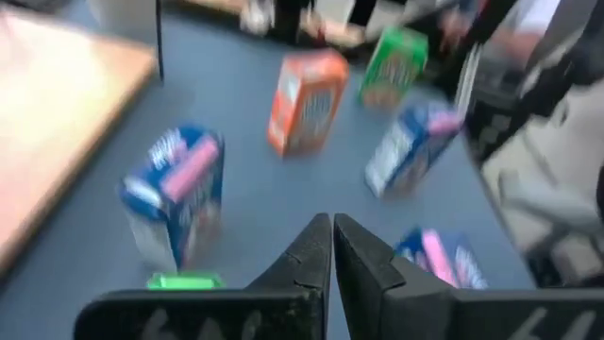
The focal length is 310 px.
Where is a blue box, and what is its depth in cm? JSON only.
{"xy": [171, 190], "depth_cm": 19.3}
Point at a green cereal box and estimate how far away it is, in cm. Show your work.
Position in the image: (399, 58)
Opposite edges: (371, 59), (415, 79)
Span in the image = √((415 − 371)² + (79 − 59)²) = 48 px
Real span ≈ 7.8 cm
Distance from the camera = focal length × real span / span in the image = 310 × 7.8 / 48 = 50.4 cm
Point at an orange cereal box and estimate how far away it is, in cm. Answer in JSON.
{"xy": [313, 78], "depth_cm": 33.4}
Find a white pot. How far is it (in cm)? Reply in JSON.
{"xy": [125, 17], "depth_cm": 45.4}
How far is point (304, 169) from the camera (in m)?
0.407
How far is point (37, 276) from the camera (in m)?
0.247
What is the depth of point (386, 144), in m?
0.379
